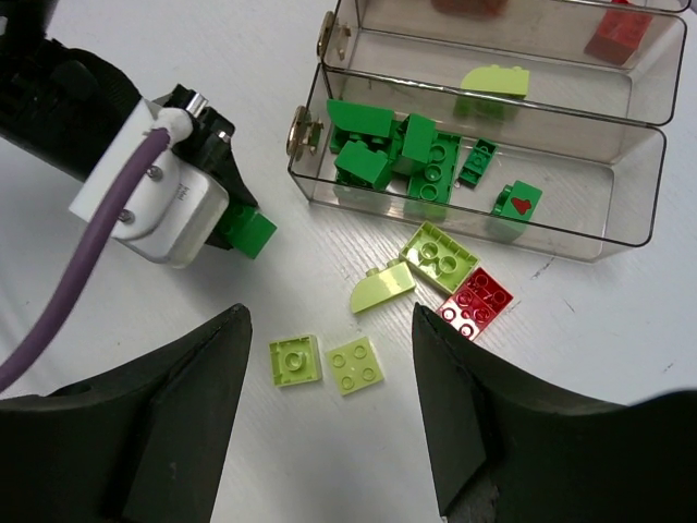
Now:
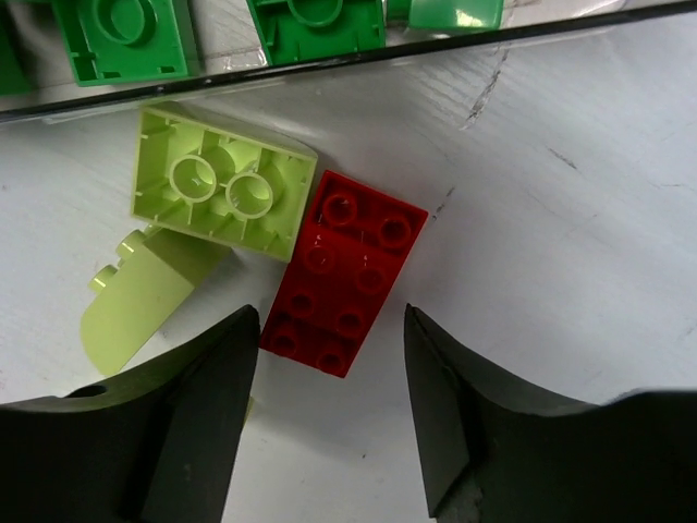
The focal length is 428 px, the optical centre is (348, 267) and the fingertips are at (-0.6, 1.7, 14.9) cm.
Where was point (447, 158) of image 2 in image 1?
[521, 288]
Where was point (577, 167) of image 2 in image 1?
[574, 311]
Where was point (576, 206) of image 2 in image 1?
[572, 329]
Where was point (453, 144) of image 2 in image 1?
[524, 284]
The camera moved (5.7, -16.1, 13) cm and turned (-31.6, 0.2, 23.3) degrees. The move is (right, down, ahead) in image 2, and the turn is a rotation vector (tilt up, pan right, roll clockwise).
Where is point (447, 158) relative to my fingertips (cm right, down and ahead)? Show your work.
Same point in image 1: (521, 288)
Lens distortion: small
With the camera's turn undone = (521, 288) rotated by (31.6, -0.2, -23.3) degrees = (491, -52)
Disparity in y = -52 - 158 = -210 px
Pixels from centre = -52 - 267 = -319 px
Depth = (focal length * move down - pixels from centre * move ahead) / disparity = (428 * (-16.1) - (-319) * 13) / (-210) = (-6890.8 - (-4147)) / (-210) = -2743.8 / (-210) = 13.1 cm
Right of the camera = (x - centre x) * depth / focal length = (447 - 348) * 13.1 / 428 = 3.0 cm
Down from the camera = (y - centre y) * depth / focal length = (158 - 267) * 13.1 / 428 = -3.3 cm
Offset = (right, down, depth) - fingertips = (3.0, -3.3, 13.1) - (-0.6, 1.7, 14.9) = (3.6, -5.0, -1.8) cm
Would closing now pinch that exact spot? no
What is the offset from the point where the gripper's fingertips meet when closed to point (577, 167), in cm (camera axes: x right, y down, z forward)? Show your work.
Same point in image 1: (574, 311)
Lens distortion: small
With the camera's turn undone = (574, 311) rotated by (31.6, -0.2, -23.3) degrees = (556, -49)
Disparity in y = -49 - 167 = -216 px
Pixels from centre = -49 - 267 = -316 px
Depth = (focal length * move down - pixels from centre * move ahead) / disparity = (428 * (-16.1) - (-316) * 13) / (-216) = (-6890.8 - (-4108)) / (-216) = -2782.8 / (-216) = 12.9 cm
Right of the camera = (x - centre x) * depth / focal length = (577 - 348) * 12.9 / 428 = 6.9 cm
Down from the camera = (y - centre y) * depth / focal length = (167 - 267) * 12.9 / 428 = -3.0 cm
Offset = (right, down, depth) - fingertips = (6.9, -3.0, 12.9) - (-0.6, 1.7, 14.9) = (7.5, -4.7, -2.0) cm
Would closing now pinch that exact spot? no
